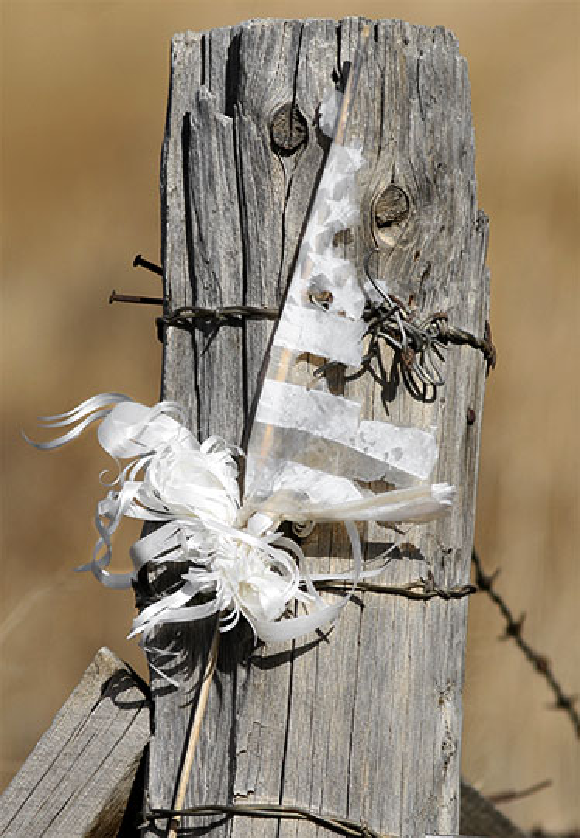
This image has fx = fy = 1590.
Query: Could you tell me the width of the frayed white fabric at 278,457?
1. 9.2 cm
2. 17.7 cm
Result: 2
Query: How long is the dark wire loop at 380,331 at its longest point?
1. 26.4 cm
2. 11.1 cm
3. 7.2 cm
4. 17.1 cm
Result: 4
Query: Can u tell how long the frayed white fabric at 278,457 is
1. 53.8 cm
2. 26.3 cm
Result: 2
Query: Tell me how wide the knot in wood at 289,129 is.
1. 3.8 cm
2. 1.9 cm
Result: 2
Query: Tell me how far into the scene the dark wire loop at 380,331 sits, measured from the camera.
1. 149.9 cm
2. 42.4 cm
3. 22.5 cm
4. 79.7 cm
Result: 4
